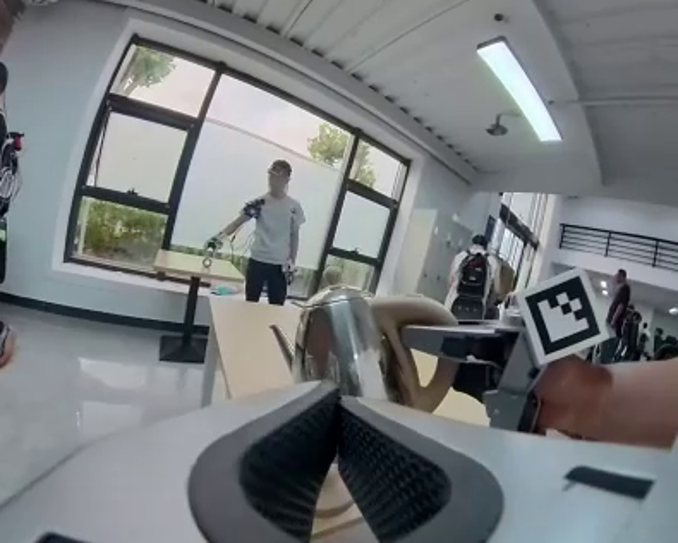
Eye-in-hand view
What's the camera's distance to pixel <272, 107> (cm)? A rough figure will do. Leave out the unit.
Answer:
238
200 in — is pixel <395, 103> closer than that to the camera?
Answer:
yes
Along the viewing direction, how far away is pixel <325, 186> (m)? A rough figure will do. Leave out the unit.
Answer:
2.88
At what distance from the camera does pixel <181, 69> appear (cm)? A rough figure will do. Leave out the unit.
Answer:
181
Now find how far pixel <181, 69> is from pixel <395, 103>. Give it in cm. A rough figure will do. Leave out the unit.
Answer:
225
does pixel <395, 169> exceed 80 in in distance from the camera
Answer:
yes
